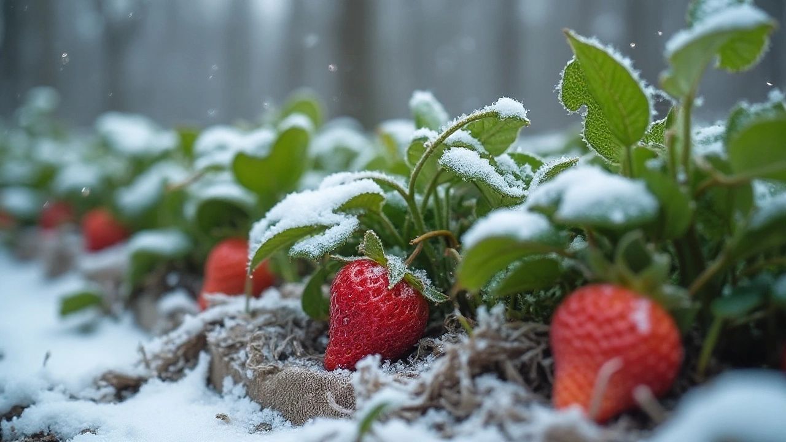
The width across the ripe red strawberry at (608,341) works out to one inch.
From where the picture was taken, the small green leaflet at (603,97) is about nine inches away.
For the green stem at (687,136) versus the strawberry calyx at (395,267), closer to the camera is the green stem.
